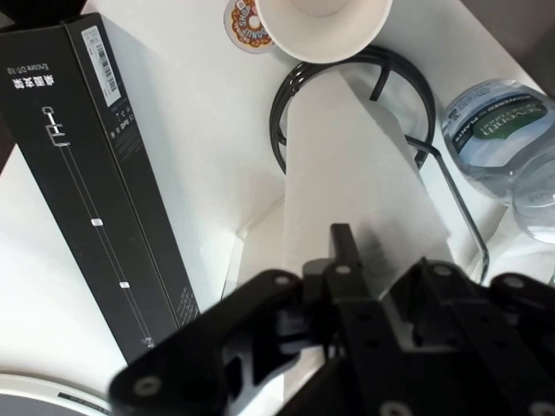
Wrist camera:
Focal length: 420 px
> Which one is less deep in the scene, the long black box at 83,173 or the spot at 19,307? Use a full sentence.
When the long black box at 83,173 and the spot at 19,307 are compared by distance to the camera, the closer is the long black box at 83,173.
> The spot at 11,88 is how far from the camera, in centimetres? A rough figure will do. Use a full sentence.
The camera is separated from the spot at 11,88 by 37 centimetres.
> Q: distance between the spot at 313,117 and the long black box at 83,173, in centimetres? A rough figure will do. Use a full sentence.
The Euclidean distance from the spot at 313,117 to the long black box at 83,173 measures 23 centimetres.
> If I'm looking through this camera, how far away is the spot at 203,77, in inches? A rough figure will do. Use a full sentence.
The distance between the lens and the spot at 203,77 is 17 inches.
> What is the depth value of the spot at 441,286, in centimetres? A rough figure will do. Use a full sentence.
The distance from the camera to the spot at 441,286 is 12 centimetres.
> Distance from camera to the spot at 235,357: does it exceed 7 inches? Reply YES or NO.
NO.
